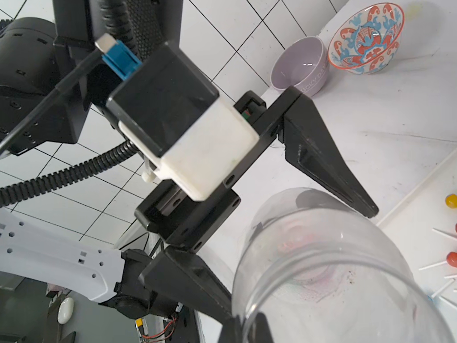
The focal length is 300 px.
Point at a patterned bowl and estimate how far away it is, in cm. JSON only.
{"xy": [365, 42], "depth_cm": 52.3}
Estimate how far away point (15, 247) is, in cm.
36.1
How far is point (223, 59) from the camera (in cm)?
66.3
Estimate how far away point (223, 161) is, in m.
0.10
